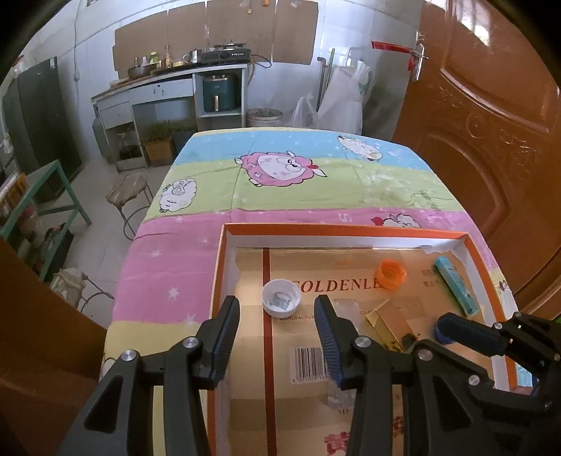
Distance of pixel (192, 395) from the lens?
5.1cm
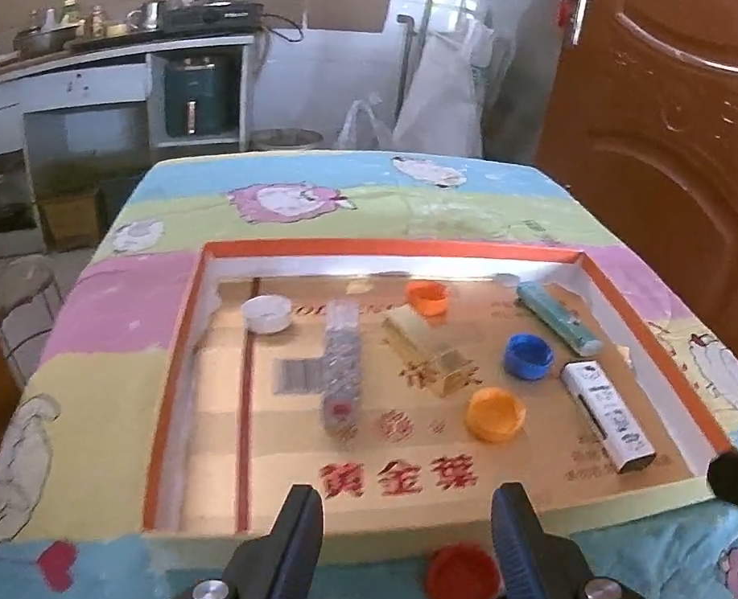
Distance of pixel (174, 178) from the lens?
54.5cm
